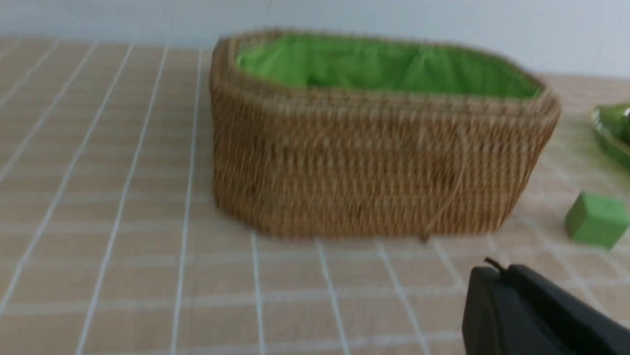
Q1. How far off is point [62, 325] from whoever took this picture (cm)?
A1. 25.6 centimeters.

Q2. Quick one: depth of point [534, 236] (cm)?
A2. 39.3 centimeters.

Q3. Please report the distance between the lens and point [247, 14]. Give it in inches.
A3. 27.6 inches.

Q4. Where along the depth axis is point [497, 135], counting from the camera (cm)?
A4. 31.2 centimeters.

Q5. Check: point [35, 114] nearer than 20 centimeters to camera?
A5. No.

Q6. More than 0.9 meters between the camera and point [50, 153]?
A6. No.

